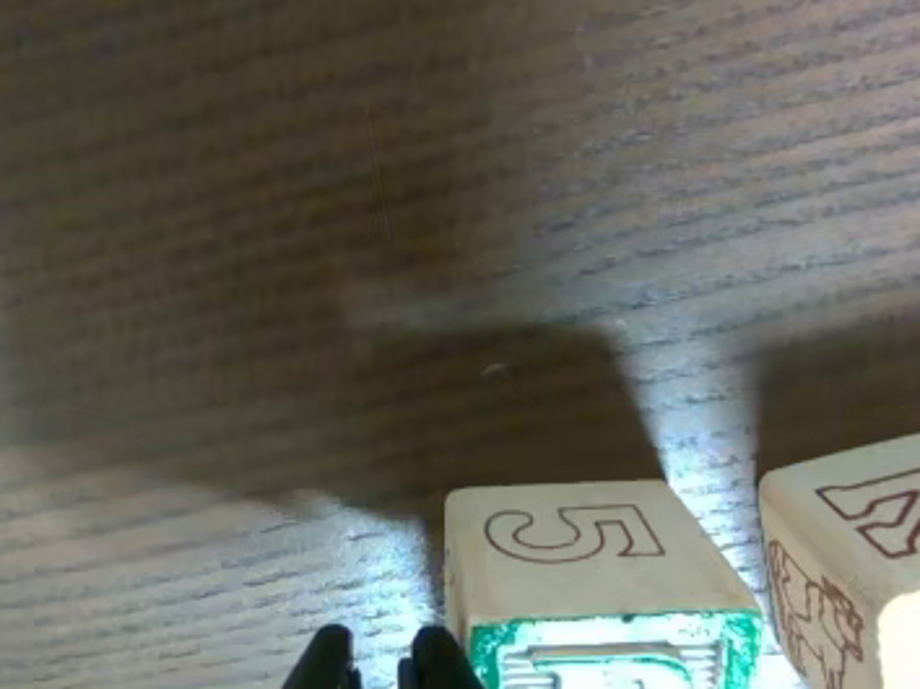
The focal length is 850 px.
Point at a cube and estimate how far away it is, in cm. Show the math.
Location: (601, 599)
Opposite edges: (468, 654), (754, 647)
Apparent span = √((754 - 468)² + (654 - 647)²) = 286 px
True span ≈ 3.0 cm
Depth = focal length · true span / apparent span = 850 · 3.0 / 286 = 8.9 cm
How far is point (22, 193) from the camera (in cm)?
10.2
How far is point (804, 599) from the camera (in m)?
0.10
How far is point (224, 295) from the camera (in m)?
0.10
